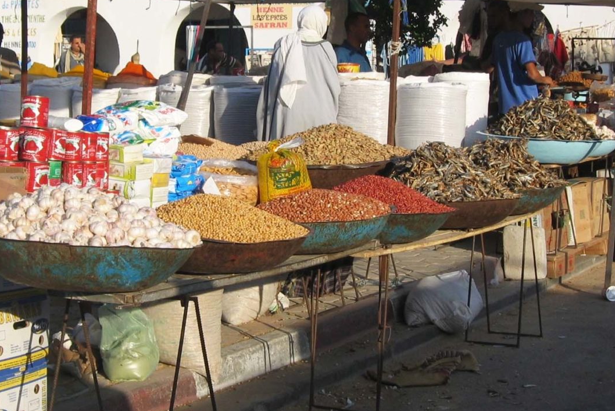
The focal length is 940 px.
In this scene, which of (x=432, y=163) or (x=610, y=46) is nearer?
(x=432, y=163)

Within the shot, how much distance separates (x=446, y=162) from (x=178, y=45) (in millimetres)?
20971

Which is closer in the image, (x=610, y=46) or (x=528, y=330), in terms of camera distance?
(x=528, y=330)

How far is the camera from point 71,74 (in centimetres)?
925

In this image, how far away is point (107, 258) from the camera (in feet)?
10.5

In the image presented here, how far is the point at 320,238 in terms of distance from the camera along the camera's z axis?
4.23 meters

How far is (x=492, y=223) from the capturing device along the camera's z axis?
5478 mm

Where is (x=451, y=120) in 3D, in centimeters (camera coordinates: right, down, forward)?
(113, -67, 744)

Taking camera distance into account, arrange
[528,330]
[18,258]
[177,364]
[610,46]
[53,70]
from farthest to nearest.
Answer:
[610,46]
[53,70]
[528,330]
[177,364]
[18,258]

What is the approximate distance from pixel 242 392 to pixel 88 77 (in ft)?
6.00

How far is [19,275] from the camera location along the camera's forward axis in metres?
3.28

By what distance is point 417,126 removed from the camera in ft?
24.4

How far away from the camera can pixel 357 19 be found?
8102 millimetres

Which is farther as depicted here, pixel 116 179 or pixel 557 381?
pixel 557 381

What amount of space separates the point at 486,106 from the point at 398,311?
2.41 metres

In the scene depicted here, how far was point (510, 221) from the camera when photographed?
569cm

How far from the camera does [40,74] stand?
944 centimetres

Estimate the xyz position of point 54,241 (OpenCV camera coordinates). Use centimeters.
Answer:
(-87, 13, 319)

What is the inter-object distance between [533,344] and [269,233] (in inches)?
123

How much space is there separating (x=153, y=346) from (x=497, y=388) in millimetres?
2067

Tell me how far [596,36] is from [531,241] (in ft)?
44.6

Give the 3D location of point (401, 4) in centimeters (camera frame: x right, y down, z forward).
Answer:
(82, -175, 819)

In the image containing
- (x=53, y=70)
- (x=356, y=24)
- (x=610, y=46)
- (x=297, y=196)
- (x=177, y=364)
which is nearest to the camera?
(x=177, y=364)
